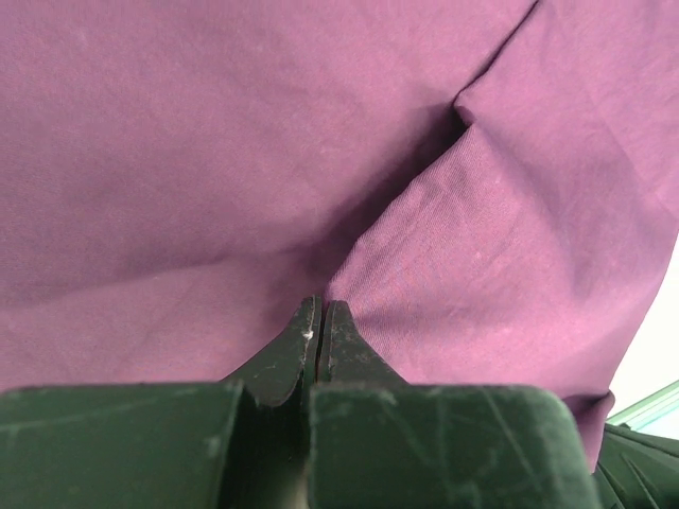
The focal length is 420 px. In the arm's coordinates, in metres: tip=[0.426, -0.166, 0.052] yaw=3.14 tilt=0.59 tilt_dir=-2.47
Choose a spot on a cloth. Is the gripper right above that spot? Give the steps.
Cloth: pixel (204, 153)
Where the gripper would land: (293, 264)
Error right in the image ≈ -0.028 m
Error up in the image ≈ 0.052 m
Image right, in the arm's axes = (cos(yaw), sin(yaw)) = (cos(3.14), sin(3.14)) = (-1.000, 0.002)
Image up, in the arm's axes = (-sin(yaw), cos(yaw)) = (-0.002, -1.000)
Move = error right · image right + error up · image up = -0.028 · (-1.000, 0.002) + 0.052 · (-0.002, -1.000) = (0.028, -0.052) m
New position = tip + move = (0.426, -0.166) + (0.028, -0.052) = (0.454, -0.218) m
Length of the move = √(0.028² + (-0.052)²) = 0.059 m
Lined up (within 0.02 m)? 0.059 ≥ 0.02, so no
